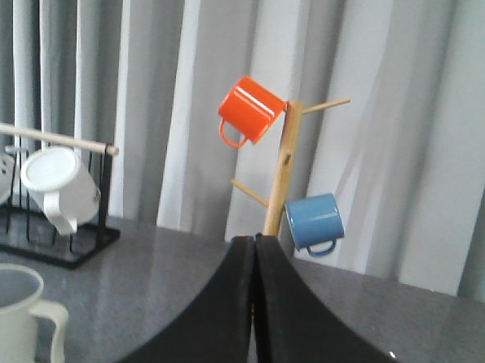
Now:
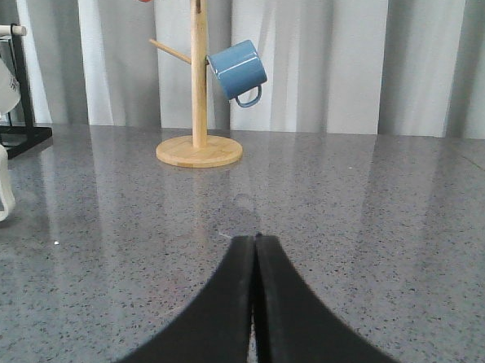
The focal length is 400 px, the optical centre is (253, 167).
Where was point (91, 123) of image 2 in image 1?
[159, 224]
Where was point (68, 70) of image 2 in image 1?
[148, 171]
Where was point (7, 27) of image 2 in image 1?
[102, 146]
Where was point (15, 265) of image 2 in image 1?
out of view
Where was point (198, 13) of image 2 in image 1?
[285, 165]
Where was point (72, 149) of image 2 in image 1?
[135, 265]
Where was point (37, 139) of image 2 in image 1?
[104, 243]
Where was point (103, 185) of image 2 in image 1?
hidden
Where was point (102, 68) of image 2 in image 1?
[180, 178]
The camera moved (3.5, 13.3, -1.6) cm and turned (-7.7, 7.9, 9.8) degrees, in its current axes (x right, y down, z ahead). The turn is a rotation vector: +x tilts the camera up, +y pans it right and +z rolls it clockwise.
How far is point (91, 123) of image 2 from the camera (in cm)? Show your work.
Match in image 1: (159, 224)
Lens distortion: small
With the camera's turn undone = (159, 224) rotated by (7.7, -7.9, -9.8) degrees = (107, 192)
Parallax in y = 192 − 123 = 69 px
Pixels from centre = 192 − 167 = 25 px
Depth = (focal length × move down − pixels from centre × move ahead) / parallax = (400 × 13.3 − 25 × (-1.6)) / 69 = (5320 − (-40)) / 69 = 5360 / 69 = 77.7 cm
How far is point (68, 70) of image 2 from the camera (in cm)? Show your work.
Match in image 1: (148, 171)
Lens distortion: small
With the camera's turn undone = (148, 171) rotated by (7.7, -7.9, -9.8) degrees = (84, 140)
Parallax in y = 140 − 70 = 70 px
Pixels from centre = 140 − 167 = -27 px
Depth = (focal length × move down − pixels from centre × move ahead) / parallax = (400 × 13.3 − (-27) × (-1.6)) / 70 = (5320 − 43.2) / 70 = 5276.8 / 70 = 75.4 cm
